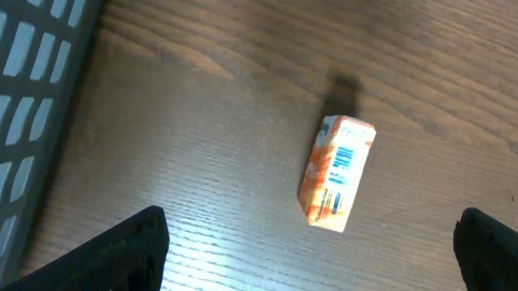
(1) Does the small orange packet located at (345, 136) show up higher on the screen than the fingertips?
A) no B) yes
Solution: B
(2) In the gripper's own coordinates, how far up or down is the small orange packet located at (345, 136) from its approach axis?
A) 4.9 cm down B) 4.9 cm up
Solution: A
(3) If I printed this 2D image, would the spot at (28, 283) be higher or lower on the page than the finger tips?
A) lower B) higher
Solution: A
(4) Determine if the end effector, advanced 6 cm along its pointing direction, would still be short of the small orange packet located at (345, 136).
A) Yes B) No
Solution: A
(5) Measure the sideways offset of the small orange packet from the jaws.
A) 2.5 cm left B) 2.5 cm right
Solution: B
